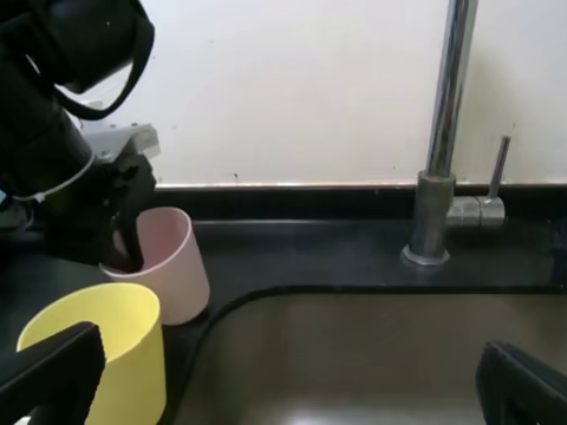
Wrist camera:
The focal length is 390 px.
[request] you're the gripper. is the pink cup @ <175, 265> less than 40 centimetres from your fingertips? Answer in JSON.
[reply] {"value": true}
